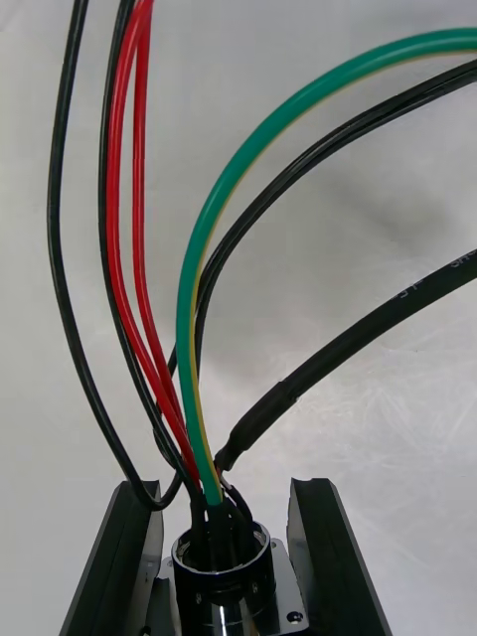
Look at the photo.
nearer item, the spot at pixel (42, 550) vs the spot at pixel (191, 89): The spot at pixel (191, 89).
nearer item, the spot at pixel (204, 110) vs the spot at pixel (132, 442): The spot at pixel (204, 110).
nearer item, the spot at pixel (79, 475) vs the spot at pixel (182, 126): The spot at pixel (182, 126).
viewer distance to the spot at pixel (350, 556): 7.1 cm.
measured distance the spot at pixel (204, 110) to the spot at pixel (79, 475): 15.0 cm.
